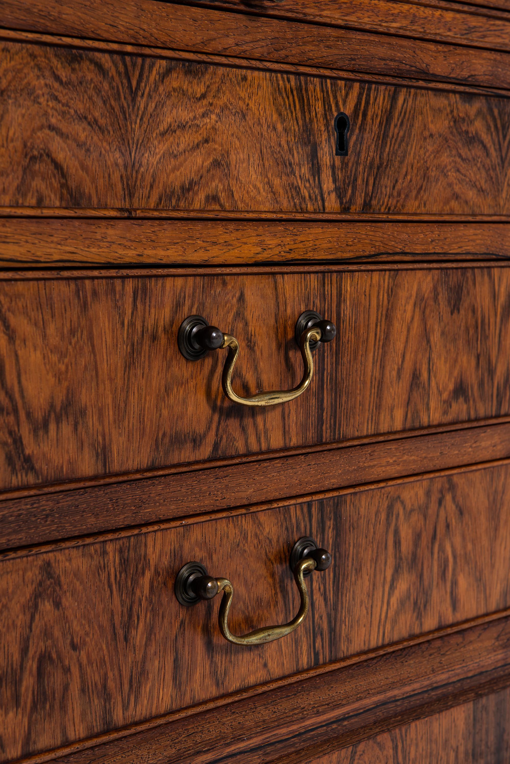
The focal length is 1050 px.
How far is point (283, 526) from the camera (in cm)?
64.0
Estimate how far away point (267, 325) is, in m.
0.620
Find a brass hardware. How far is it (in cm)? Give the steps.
Pixel: (215, 340)
Edge pixels: (180, 349), (329, 341)
Size in pixels = sqrt((329 - 180)**2 + (349 - 341)**2) = 149 px
Real size ~ 8.5 cm
Depth = focal length * real size / size in pixels = 1050 * 8.5 / 149 = 59.9 cm
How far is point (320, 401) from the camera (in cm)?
64.4
